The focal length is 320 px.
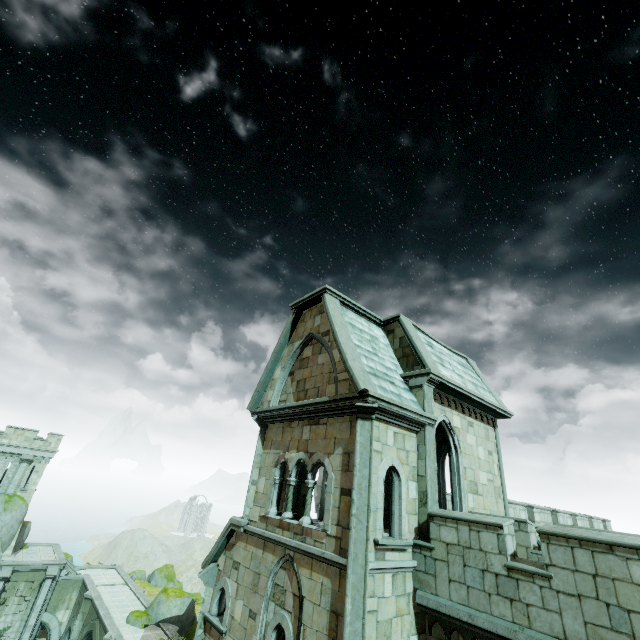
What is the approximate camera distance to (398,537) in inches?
359

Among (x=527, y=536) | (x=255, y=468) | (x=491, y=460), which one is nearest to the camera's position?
(x=527, y=536)

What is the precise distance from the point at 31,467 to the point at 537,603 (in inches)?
1676

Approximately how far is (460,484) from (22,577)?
4045 centimetres

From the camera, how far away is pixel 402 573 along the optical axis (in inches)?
346

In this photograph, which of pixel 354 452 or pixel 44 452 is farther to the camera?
pixel 44 452

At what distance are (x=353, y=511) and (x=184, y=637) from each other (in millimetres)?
27905

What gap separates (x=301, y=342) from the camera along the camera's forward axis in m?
13.2

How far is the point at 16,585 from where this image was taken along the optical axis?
28.7 meters

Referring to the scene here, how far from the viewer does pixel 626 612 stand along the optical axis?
5945mm

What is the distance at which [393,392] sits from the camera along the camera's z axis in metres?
10.6

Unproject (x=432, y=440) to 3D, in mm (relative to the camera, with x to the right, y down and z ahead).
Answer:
(3815, 4086, 10852)

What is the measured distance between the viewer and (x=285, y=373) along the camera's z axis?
13.4 m

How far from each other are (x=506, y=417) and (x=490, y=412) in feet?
3.71

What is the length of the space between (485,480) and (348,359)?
853 cm

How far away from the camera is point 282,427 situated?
12.5 m

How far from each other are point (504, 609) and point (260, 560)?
7103mm

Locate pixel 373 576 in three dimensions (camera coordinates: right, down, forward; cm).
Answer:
(136, 651, 812)

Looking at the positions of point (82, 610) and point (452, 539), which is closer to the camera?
point (452, 539)

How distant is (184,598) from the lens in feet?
84.6

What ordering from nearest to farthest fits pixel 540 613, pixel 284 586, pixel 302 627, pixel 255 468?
1. pixel 540 613
2. pixel 302 627
3. pixel 284 586
4. pixel 255 468

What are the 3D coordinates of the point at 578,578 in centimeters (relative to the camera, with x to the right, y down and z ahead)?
(531, 531, 657)

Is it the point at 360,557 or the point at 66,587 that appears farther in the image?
the point at 66,587
